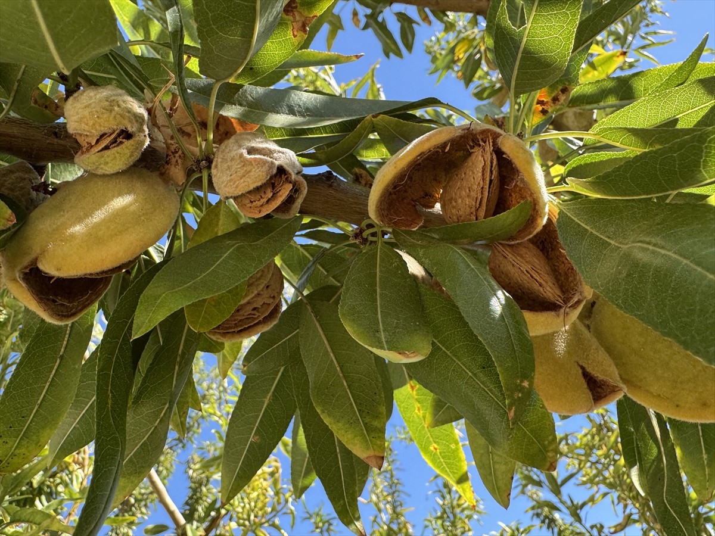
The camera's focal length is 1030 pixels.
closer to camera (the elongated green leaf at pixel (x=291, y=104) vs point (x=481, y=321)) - Point (x=481, y=321).
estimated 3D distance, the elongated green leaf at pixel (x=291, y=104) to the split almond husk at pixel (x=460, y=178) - 2.3 inches.
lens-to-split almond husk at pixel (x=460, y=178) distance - 10.4 inches.
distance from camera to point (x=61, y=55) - 9.6 inches.
